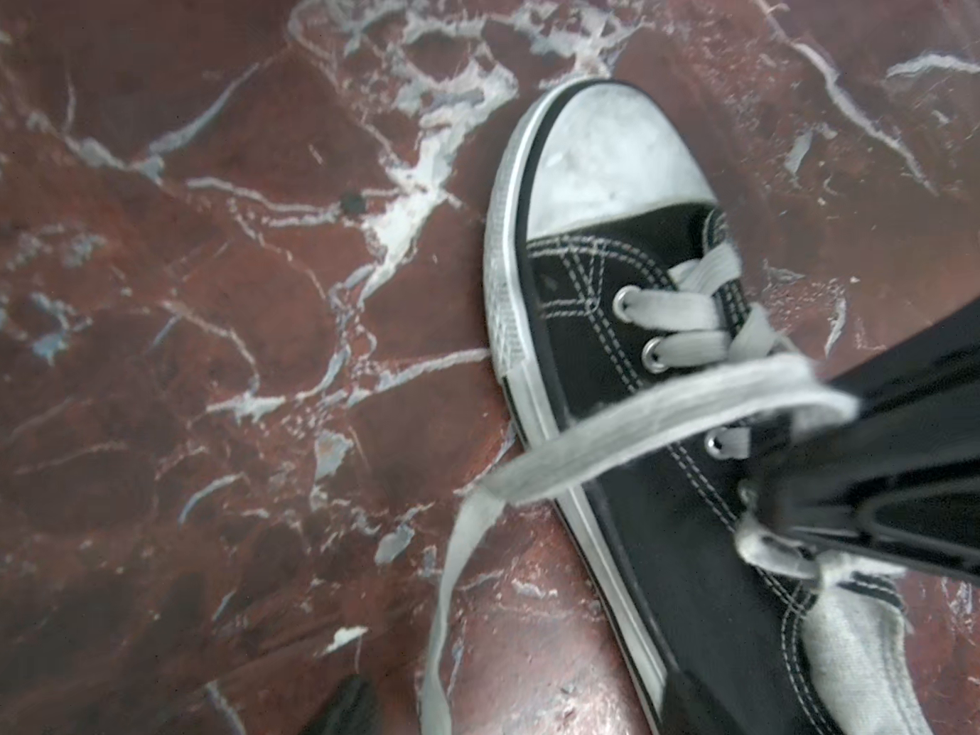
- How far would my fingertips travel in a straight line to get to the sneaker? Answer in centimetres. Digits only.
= 9
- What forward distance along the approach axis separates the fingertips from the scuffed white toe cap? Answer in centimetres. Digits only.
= 10
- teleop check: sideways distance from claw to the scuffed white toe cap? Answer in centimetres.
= 3 to the right
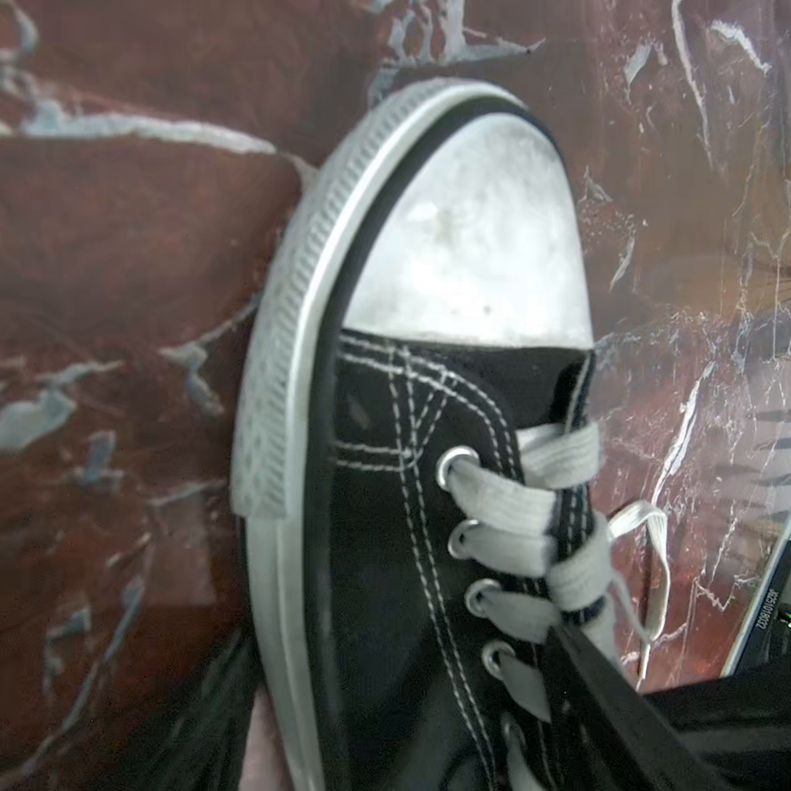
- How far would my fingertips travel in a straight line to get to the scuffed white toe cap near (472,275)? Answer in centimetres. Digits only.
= 7
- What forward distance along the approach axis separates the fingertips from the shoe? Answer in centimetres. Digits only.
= 1
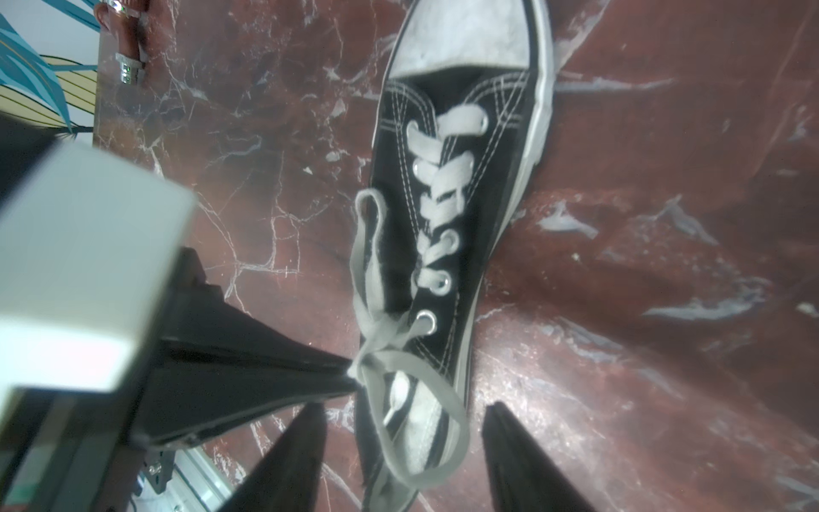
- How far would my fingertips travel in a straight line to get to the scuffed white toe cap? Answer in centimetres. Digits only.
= 14
